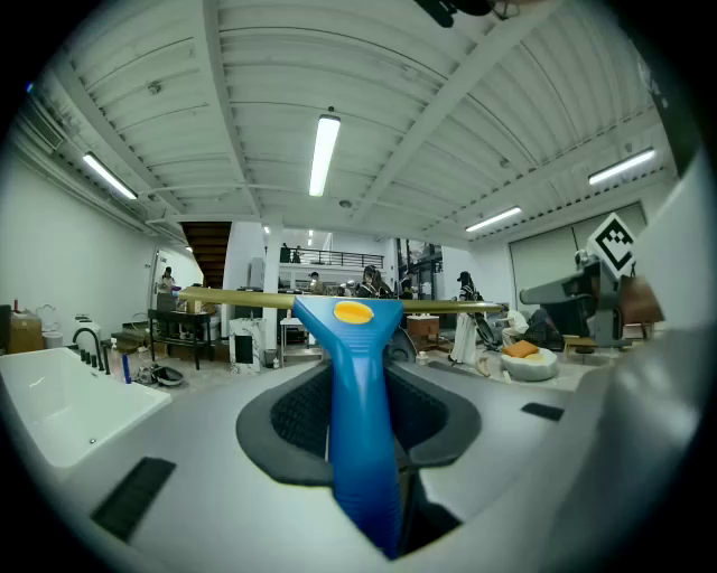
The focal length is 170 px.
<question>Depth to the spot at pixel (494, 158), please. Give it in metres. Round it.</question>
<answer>about 1.50 m</answer>
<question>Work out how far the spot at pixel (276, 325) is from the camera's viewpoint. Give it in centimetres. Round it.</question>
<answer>about 270 cm</answer>
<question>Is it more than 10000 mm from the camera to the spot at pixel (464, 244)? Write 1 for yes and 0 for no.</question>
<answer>0</answer>
